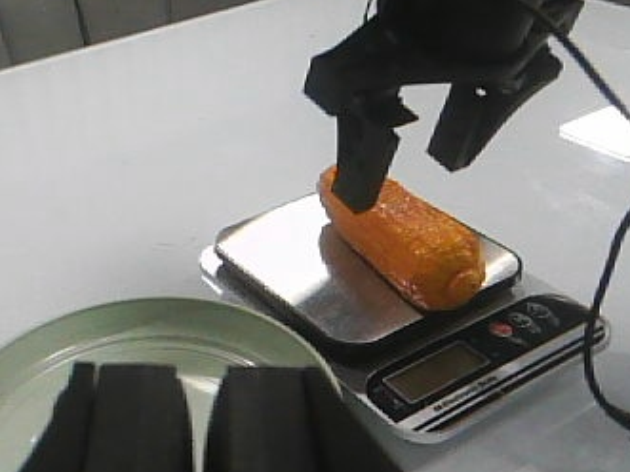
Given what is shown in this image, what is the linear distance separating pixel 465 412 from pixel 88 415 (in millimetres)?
381

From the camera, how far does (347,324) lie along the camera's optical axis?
0.495m

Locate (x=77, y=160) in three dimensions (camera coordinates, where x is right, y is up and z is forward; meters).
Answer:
(-0.192, 0.061, 0.738)

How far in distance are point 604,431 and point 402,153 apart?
0.312 meters

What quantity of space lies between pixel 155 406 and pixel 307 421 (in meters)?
0.017

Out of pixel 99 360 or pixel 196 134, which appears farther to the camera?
pixel 196 134

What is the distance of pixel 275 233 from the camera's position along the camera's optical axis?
22.41 inches

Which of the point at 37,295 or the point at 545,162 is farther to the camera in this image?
the point at 545,162

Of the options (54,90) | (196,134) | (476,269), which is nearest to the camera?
(476,269)

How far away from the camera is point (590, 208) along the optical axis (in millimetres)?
669

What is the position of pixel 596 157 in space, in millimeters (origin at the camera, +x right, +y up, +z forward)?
(209, 60, 734)

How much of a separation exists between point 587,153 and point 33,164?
1.413 feet

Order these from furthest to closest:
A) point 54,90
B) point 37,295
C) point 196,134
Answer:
point 54,90, point 196,134, point 37,295

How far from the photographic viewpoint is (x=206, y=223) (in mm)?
651

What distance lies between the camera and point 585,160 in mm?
728

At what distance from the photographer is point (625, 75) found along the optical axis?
86.8 centimetres

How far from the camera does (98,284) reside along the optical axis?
1.927 ft

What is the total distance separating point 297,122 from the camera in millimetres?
793

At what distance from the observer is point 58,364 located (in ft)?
1.635

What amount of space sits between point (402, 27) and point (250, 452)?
0.326 metres

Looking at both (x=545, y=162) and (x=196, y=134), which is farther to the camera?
(x=196, y=134)

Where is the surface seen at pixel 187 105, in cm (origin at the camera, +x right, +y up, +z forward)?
(-11.4, 11.7, 82.6)

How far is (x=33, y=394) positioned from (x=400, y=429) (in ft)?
0.621
